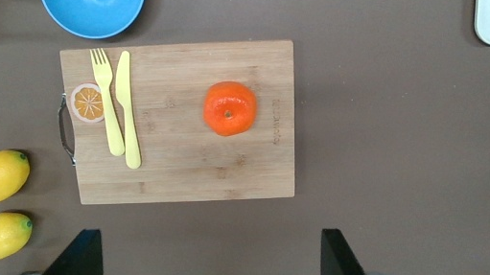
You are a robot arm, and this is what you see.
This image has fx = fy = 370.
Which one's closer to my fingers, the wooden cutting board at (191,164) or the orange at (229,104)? the orange
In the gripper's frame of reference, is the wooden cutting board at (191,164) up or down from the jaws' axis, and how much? 7.3 cm down
